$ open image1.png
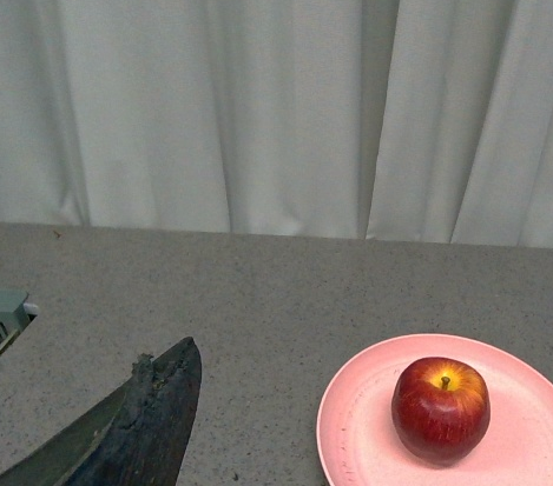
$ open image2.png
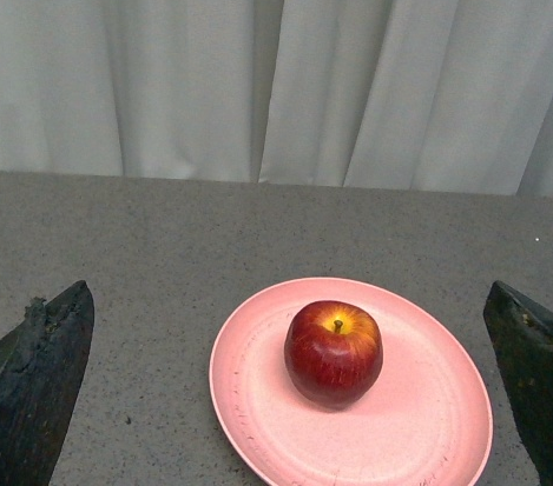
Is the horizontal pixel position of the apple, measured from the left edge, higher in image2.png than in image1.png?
no
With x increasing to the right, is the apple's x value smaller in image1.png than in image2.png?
no
